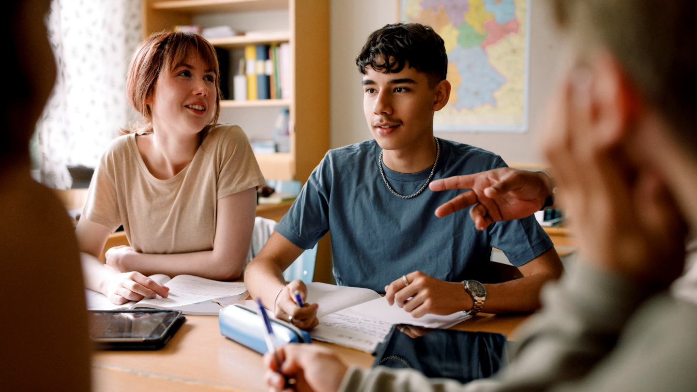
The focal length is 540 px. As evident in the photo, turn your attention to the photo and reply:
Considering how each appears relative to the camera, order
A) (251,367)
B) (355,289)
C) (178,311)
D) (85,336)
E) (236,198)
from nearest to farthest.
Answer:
1. (85,336)
2. (251,367)
3. (178,311)
4. (355,289)
5. (236,198)

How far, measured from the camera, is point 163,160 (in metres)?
1.81

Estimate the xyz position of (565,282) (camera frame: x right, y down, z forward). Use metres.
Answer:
(0.17, 0.07, 0.42)

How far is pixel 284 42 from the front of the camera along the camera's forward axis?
11.1 ft

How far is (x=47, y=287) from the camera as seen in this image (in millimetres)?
375

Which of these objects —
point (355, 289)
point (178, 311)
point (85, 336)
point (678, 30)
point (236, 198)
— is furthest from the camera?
point (236, 198)

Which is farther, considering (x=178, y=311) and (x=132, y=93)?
(x=132, y=93)

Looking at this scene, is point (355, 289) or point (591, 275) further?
point (355, 289)

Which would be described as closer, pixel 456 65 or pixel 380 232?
pixel 380 232

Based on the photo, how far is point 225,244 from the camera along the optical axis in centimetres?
161

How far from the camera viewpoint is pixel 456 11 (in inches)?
128

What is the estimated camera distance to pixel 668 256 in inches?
14.6

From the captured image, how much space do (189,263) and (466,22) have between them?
2348 mm

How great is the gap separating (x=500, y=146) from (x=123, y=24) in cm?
260

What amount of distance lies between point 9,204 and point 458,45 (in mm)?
3169

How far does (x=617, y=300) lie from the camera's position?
14.9 inches

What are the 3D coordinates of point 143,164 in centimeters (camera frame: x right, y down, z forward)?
(-67, -10, 177)

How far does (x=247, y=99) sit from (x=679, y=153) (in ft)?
11.0

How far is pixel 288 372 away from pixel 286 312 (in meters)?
0.35

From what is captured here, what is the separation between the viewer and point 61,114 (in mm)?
3209

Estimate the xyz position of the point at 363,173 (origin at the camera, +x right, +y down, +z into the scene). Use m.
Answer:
(0.04, -0.07, 1.63)

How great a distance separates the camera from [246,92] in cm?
354

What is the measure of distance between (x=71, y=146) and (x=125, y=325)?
278 centimetres
